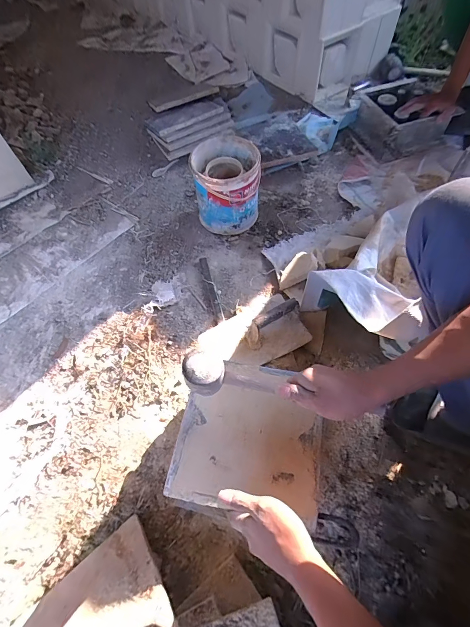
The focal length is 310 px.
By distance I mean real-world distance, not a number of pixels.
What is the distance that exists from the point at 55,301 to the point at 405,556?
3.059ft

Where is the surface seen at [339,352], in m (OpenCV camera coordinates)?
(0.237, 0.090, 0.708)

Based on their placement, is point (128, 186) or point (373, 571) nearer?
point (373, 571)

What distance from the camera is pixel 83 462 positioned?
2.036 ft

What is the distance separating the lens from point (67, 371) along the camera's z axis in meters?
0.72

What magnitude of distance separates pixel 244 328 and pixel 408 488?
1.434 feet

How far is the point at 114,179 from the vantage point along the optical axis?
1062 mm

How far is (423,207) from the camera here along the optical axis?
0.41 meters

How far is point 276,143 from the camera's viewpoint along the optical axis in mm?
1010

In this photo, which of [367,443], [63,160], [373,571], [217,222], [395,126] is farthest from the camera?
[63,160]

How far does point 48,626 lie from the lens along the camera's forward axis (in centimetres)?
46.7

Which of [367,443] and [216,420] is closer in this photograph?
[216,420]

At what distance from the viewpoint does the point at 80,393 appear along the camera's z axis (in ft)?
2.25

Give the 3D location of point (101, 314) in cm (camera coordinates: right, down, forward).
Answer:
(-34.1, 0.3, 79.1)

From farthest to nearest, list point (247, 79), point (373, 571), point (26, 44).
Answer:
point (26, 44) > point (247, 79) > point (373, 571)

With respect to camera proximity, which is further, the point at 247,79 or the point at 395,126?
the point at 247,79

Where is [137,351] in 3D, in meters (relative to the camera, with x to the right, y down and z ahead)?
(-0.228, 0.089, 0.721)

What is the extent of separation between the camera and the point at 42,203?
3.451 ft

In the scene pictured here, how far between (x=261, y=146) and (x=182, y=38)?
0.90 m

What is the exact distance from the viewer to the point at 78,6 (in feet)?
5.68

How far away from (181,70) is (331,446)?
1.54 metres

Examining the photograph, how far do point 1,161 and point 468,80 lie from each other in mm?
1760

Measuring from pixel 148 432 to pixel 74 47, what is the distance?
1878 mm
